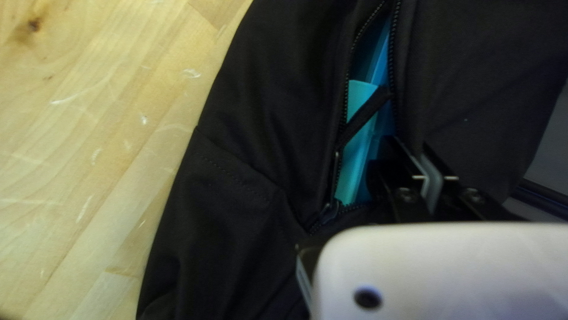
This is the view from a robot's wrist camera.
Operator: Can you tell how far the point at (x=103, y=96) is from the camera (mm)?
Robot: I'd estimate 185 mm.
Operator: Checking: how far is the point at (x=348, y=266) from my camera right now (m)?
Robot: Its depth is about 0.079 m.
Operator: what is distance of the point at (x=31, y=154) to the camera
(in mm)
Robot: Depth: 176 mm.
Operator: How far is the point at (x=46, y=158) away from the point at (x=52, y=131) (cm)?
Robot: That's roughly 1.7 cm.
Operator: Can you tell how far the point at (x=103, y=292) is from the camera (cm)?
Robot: Roughly 23.0 cm from the viewpoint.
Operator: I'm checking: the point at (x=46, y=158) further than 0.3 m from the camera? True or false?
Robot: False.
